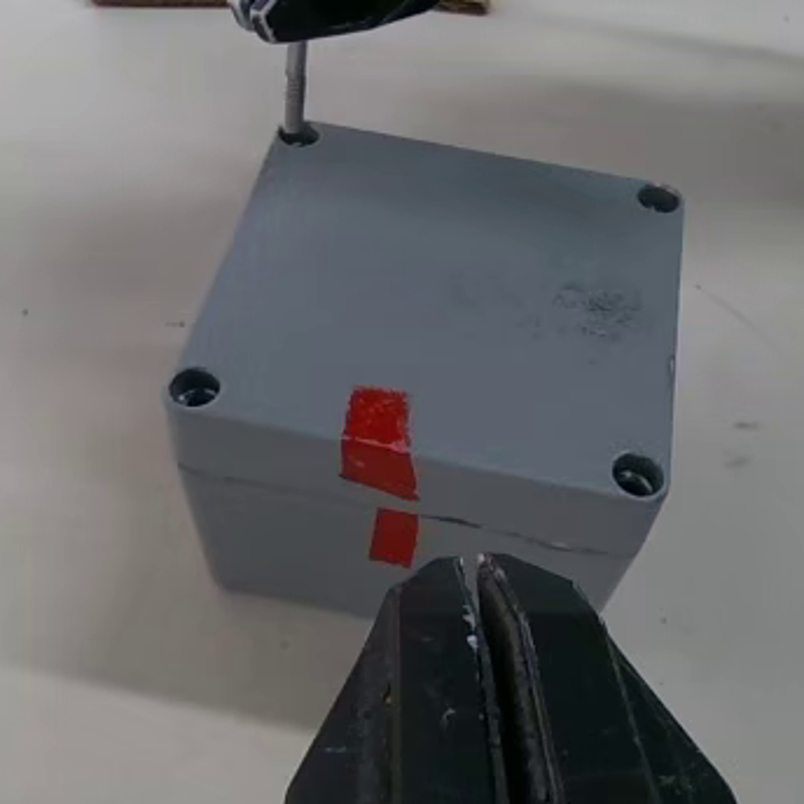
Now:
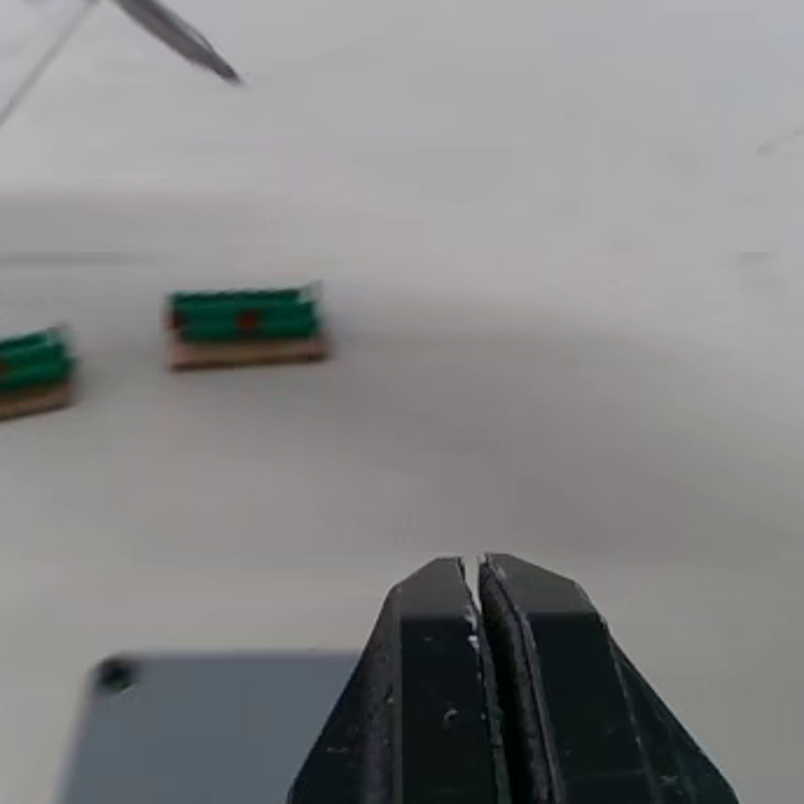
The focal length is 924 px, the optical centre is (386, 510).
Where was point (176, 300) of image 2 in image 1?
out of view
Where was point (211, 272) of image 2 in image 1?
out of view
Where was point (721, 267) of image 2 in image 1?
out of view
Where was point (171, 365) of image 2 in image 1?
out of view
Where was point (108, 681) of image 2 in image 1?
[293, 151]
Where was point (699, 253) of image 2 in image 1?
out of view
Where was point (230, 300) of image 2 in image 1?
out of view
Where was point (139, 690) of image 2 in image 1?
[323, 158]
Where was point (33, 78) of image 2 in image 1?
out of view
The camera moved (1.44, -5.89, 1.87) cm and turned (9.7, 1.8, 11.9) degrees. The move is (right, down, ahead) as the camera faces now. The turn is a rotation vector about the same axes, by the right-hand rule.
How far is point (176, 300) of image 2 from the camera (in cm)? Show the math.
Match in image 1: out of view, so can't triangulate
Depth: about 28.4 cm
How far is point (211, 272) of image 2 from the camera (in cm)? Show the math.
Match in image 1: out of view, so can't triangulate
Depth: about 31.7 cm
